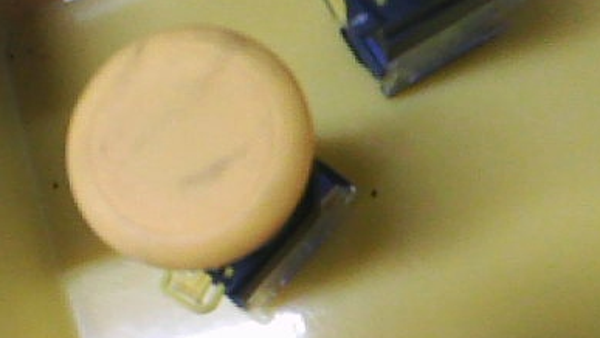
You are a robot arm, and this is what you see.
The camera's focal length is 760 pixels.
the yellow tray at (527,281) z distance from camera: 18 centimetres
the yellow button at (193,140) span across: 4 centimetres
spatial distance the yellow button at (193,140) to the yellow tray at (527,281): 10 centimetres
